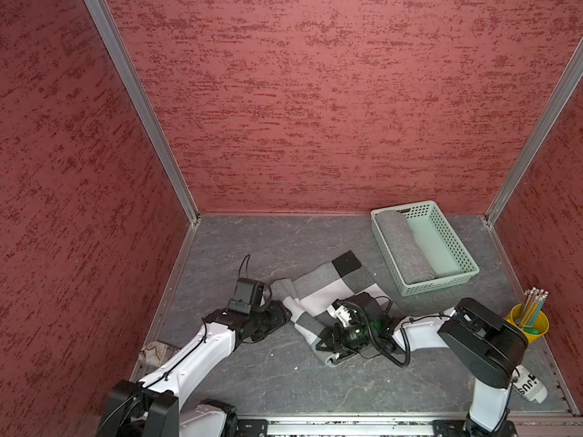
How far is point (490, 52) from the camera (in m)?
0.811
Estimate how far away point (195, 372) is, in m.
0.497
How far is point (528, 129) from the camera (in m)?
0.988
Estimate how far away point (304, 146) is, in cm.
101.6
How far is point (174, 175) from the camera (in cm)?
109.1
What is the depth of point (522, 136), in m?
1.007
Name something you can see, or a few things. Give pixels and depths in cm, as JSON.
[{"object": "grey knitted scarf", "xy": [396, 227], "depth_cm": 108.8}]
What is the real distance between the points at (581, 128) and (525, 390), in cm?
71.0
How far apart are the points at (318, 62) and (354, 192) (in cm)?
47.2
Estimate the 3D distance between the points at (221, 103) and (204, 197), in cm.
41.2
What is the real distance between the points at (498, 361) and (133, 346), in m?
0.928
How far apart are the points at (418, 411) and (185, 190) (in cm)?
105.7
